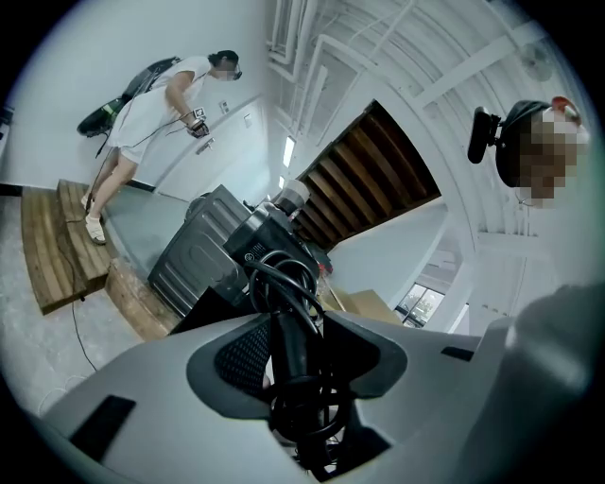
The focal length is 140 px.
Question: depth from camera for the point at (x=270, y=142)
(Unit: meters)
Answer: 2.96m

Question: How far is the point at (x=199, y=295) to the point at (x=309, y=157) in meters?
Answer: 2.97m

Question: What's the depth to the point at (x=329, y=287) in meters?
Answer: 1.14m

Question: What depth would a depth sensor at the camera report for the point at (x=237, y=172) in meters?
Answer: 2.96m

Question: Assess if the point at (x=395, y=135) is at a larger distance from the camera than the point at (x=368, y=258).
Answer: nope

